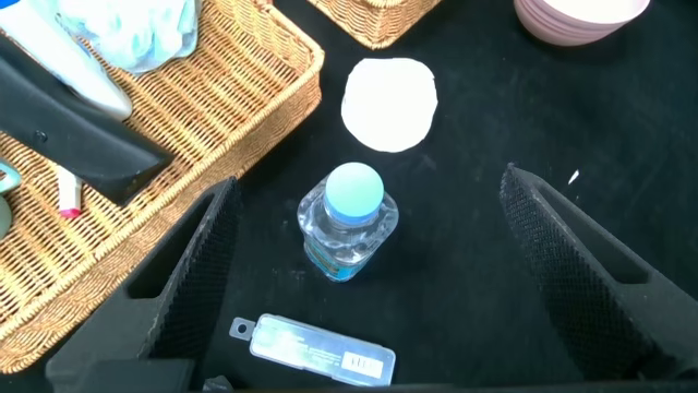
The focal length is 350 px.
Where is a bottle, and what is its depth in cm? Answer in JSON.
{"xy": [347, 209], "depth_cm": 18.5}
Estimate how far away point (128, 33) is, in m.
0.293
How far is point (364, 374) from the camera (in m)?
0.290
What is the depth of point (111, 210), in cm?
33.2
